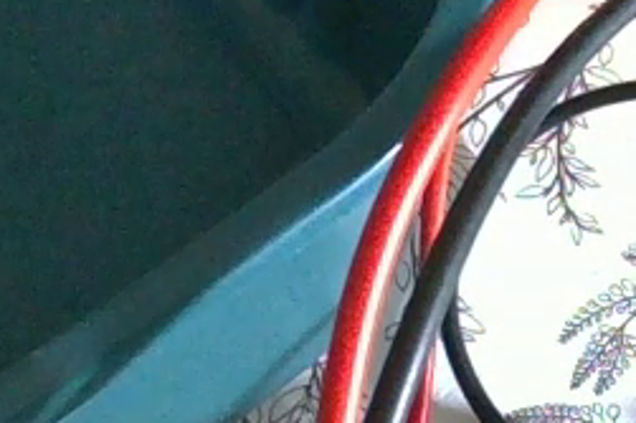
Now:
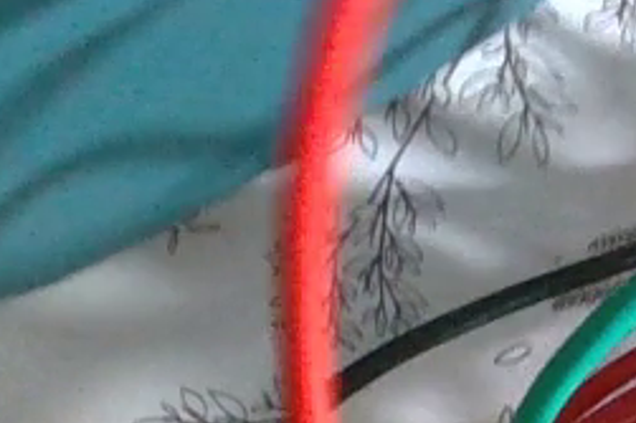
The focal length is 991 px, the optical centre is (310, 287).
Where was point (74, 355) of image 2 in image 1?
out of view
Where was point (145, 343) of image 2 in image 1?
out of view
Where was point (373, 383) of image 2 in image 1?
out of view
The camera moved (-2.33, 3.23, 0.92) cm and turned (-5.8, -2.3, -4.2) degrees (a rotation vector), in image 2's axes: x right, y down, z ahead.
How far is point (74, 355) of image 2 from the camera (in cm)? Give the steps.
Same point in image 1: out of view, so can't triangulate
Depth: about 13.9 cm
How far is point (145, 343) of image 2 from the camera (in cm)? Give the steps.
Same point in image 1: out of view, so can't triangulate
Depth: about 13.9 cm
